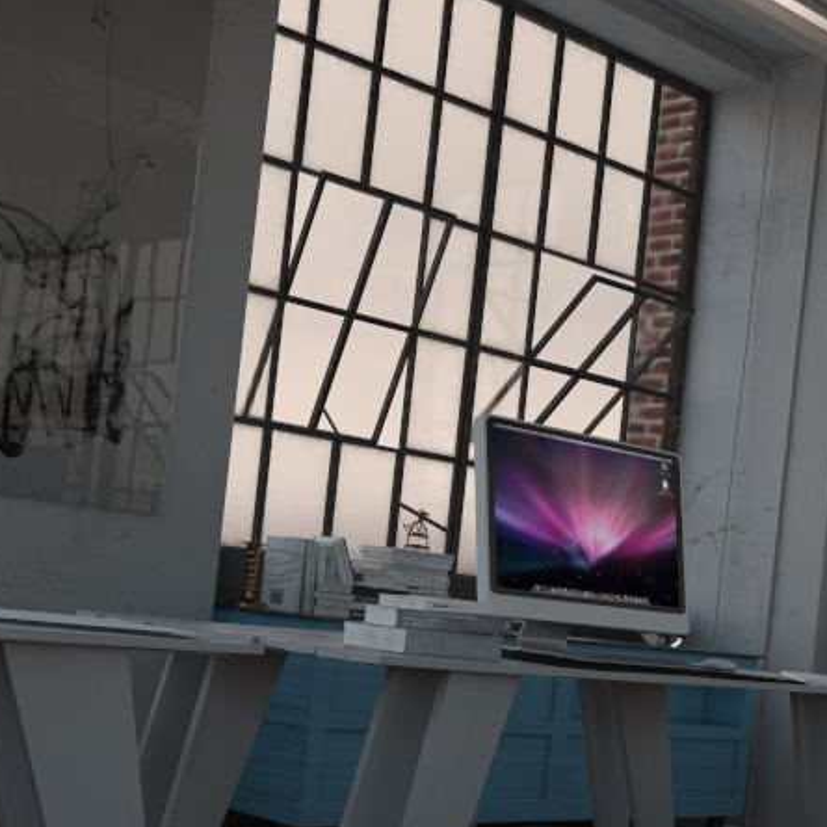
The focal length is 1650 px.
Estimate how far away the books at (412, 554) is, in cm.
575.7
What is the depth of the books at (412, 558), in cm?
576.8
